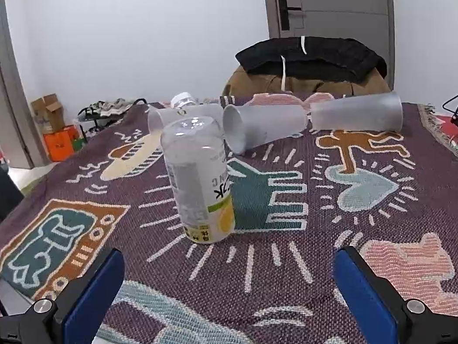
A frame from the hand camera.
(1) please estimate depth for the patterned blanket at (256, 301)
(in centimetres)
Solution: 22.2 centimetres
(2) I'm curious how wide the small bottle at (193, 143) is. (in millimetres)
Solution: 57 millimetres
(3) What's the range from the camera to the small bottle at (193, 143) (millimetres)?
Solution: 243 millimetres
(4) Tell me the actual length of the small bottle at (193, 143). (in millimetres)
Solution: 133 millimetres
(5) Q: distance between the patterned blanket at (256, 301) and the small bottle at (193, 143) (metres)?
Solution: 0.154 metres
